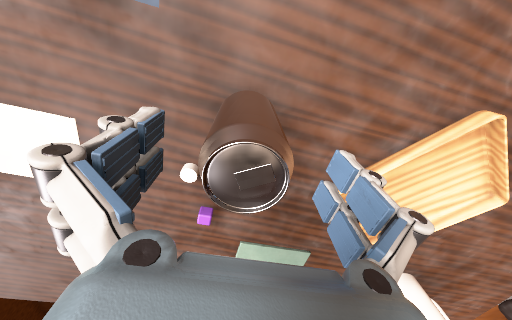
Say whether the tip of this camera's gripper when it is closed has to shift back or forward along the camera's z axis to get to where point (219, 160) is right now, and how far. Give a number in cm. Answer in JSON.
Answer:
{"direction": "back", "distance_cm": 2.9}

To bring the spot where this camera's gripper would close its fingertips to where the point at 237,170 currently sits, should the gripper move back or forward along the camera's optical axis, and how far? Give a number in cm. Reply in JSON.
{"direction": "back", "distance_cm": 2.5}

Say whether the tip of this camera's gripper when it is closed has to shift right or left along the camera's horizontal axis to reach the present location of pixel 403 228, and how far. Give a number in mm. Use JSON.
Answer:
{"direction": "right", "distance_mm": 67}

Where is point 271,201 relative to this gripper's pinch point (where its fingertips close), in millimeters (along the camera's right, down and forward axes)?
(16, 29, -12)

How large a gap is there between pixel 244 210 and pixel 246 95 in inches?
4.24

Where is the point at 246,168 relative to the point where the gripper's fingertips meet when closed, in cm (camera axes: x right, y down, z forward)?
(0.0, 0.5, -2.6)

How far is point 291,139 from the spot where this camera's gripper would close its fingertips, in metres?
0.119

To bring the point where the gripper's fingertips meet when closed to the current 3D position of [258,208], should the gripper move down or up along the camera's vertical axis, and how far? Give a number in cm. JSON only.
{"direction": "down", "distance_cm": 3.4}

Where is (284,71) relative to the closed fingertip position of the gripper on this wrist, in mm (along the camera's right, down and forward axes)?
(36, -94, 65)

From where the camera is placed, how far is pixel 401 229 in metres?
0.082

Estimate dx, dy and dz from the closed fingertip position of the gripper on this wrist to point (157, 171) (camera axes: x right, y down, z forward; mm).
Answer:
(-63, 8, -9)

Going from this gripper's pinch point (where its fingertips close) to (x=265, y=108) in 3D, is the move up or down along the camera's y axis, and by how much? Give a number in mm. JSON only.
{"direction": "up", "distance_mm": 42}

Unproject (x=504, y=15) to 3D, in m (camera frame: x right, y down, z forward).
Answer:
(0.242, -0.141, 0.195)

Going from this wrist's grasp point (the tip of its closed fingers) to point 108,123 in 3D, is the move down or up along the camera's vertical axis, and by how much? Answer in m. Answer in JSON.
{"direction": "up", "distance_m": 0.017}

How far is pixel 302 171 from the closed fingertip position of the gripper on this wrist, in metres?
0.148

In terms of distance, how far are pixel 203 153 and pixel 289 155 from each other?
0.055 meters

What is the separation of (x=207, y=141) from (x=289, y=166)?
5.4 cm

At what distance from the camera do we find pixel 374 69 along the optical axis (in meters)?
0.215

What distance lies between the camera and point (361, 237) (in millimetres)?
115

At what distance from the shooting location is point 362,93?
228 millimetres
